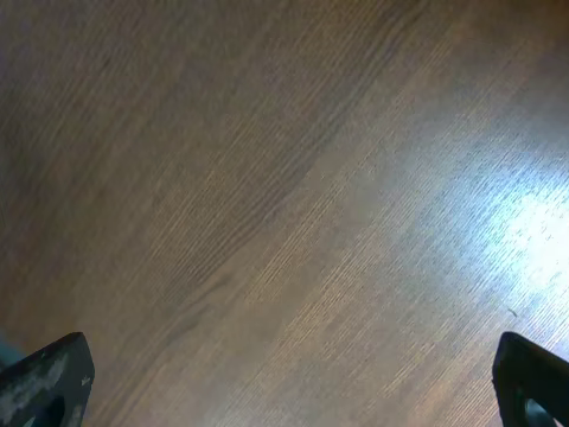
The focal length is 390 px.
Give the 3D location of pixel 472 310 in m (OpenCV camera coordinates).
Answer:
(0.172, 0.088, 0.345)

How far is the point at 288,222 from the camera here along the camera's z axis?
0.332 meters

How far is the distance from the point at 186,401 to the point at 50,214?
0.209m

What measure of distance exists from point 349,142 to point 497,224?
0.493 feet

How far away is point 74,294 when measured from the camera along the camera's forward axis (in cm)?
34.6

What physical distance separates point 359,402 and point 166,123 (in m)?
0.308

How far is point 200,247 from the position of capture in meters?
0.337

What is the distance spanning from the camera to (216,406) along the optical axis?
0.364 meters

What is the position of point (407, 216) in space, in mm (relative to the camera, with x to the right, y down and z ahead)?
(107, 2, 330)

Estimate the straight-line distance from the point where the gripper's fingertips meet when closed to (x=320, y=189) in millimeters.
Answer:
240

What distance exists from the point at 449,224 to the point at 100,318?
1.056ft

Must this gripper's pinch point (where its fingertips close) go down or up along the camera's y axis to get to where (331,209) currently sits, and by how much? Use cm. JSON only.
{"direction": "up", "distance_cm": 3.8}

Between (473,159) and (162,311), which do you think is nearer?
(473,159)

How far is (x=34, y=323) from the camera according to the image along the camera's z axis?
0.351m

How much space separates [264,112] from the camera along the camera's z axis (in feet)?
1.038

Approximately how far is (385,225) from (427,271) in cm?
5.7

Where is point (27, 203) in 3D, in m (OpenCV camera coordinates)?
(-0.218, -0.009, 0.332)

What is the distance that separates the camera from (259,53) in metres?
0.308

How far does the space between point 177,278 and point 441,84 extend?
278 mm

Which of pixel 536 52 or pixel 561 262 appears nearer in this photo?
pixel 536 52

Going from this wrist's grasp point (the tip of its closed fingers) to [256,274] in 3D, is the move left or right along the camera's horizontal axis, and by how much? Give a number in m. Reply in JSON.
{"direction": "left", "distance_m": 0.027}

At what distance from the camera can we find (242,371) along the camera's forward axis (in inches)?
14.08

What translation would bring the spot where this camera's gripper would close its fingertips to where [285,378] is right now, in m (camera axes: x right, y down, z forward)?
(-0.002, 0.120, 0.264)

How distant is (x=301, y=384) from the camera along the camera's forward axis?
0.360 m

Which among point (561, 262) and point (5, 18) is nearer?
point (5, 18)
